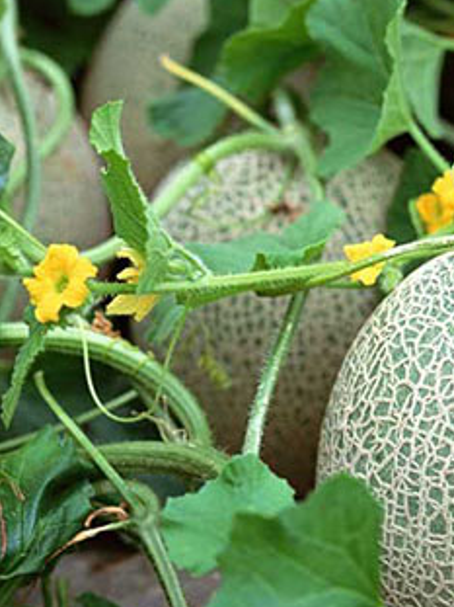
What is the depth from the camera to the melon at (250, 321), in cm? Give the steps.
Opposite edges: (359, 162), (305, 491)
Actual span across the view ≈ 13.3 cm
Apparent span = √((359 − 305)² + (491 − 162)²) = 333 px
Focal length ≈ 2880 px
Distance from the camera = focal length × actual span ÷ apparent span = 2880 × 13.3 ÷ 333 = 115.0 cm
